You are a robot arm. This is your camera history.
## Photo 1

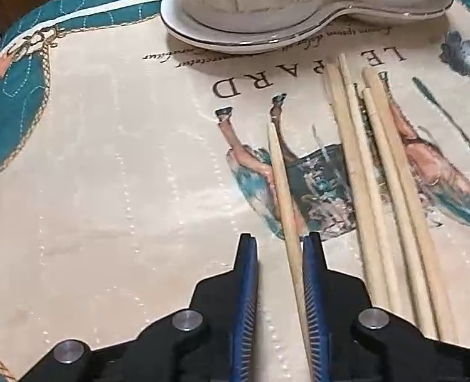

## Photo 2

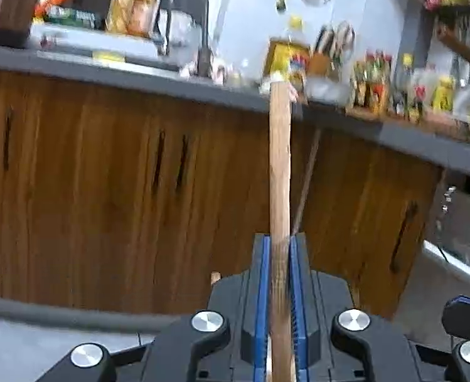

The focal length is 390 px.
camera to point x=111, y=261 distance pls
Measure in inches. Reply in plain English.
In this image, the depth of point x=111, y=261 is roughly 41.6 inches.
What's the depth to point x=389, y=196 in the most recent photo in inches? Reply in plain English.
From the lens, point x=389, y=196 in the most recent photo is about 31.2 inches away.
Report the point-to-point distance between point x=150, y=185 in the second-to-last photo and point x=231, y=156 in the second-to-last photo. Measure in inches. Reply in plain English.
The segment joining point x=150, y=185 in the second-to-last photo and point x=231, y=156 in the second-to-last photo has a length of 1.5 inches.
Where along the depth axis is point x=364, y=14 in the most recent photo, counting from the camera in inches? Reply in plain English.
Point x=364, y=14 in the most recent photo has a depth from the camera of 53.2 inches.
